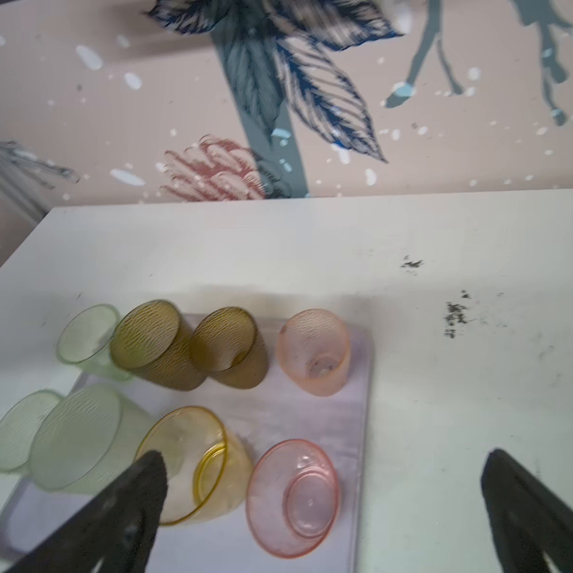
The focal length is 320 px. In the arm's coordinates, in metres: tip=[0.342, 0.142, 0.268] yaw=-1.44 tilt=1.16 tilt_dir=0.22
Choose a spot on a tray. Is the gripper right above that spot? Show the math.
Tray: pixel (274, 412)
Going straight down, the gripper lands at: (377, 528)
Gap right in the image: about -0.105 m
Gap up in the image: about 0.102 m
Image right, in the arm's axes = (cos(yaw), sin(yaw)) = (cos(-1.44), sin(-1.44)) = (0.130, -0.991)
Image up, in the arm's axes = (-sin(yaw), cos(yaw)) = (0.991, 0.130)
Move = gap right * image right + gap up * image up = -0.105 * (0.130, -0.991) + 0.102 * (0.991, 0.130) = (0.087, 0.117) m
New position = tip + move = (0.342, 0.142) + (0.087, 0.117) = (0.429, 0.259) m
Distance to move = sqrt(0.087^2 + 0.117^2) = 0.146 m
Lined up (within 0.02 m)? 0.146 >= 0.02, so no
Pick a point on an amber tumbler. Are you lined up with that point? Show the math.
Amber tumbler: pixel (150, 343)
Going straight down, the gripper lands at: (377, 528)
Gap right in the image: about -0.228 m
Gap up in the image: about 0.157 m
Image right, in the arm's axes = (cos(yaw), sin(yaw)) = (cos(-1.44), sin(-1.44)) = (0.130, -0.991)
Image up, in the arm's axes = (-sin(yaw), cos(yaw)) = (0.991, 0.130)
Move = gap right * image right + gap up * image up = -0.228 * (0.130, -0.991) + 0.157 * (0.991, 0.130) = (0.126, 0.246) m
New position = tip + move = (0.342, 0.142) + (0.126, 0.246) = (0.468, 0.388) m
Distance to move = sqrt(0.126^2 + 0.246^2) = 0.276 m
Lined up (within 0.02 m)? 0.276 >= 0.02, so no
